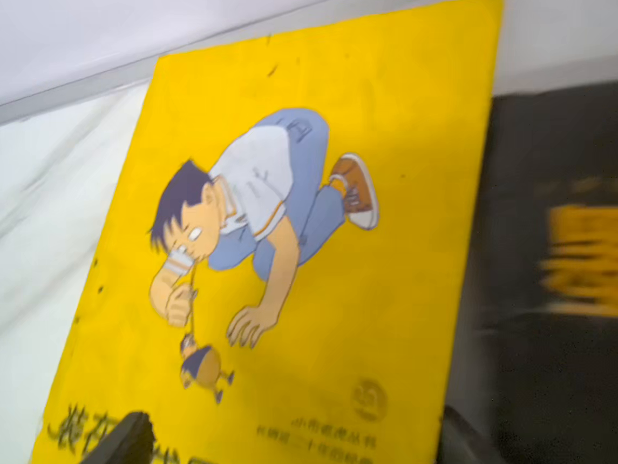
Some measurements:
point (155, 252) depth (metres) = 0.138
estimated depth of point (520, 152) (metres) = 0.108
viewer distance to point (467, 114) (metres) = 0.107
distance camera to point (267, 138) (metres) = 0.130
